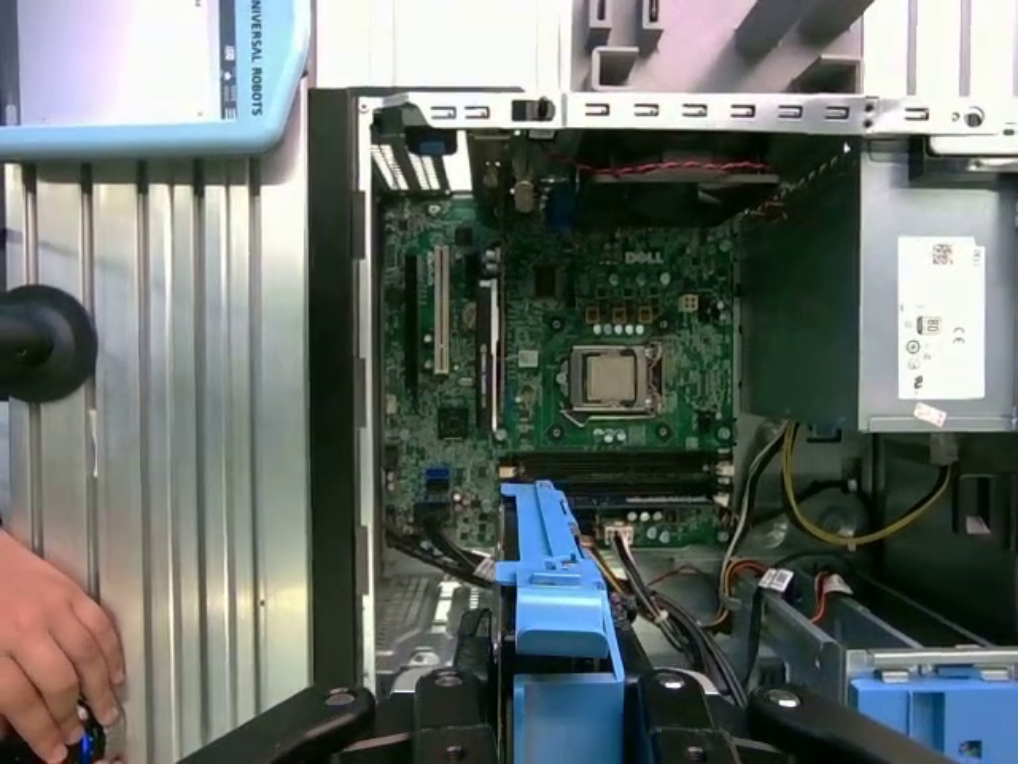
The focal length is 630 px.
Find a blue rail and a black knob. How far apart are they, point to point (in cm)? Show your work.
Blue rail: pixel (554, 589), depth ≈ 13.6 cm
Black knob: pixel (40, 343), depth ≈ 42.6 cm
Offset in the image plane ≈ 33.8 cm
Depth offset = 42.6 − 13.6 = 29.0 cm
Distance = √(offset in the image plane² + depth offset²) = √(33.8² + 29.0²) = 44.5 cm
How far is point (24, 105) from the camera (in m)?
0.421
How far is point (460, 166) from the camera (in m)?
0.383
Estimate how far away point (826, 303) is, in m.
0.331
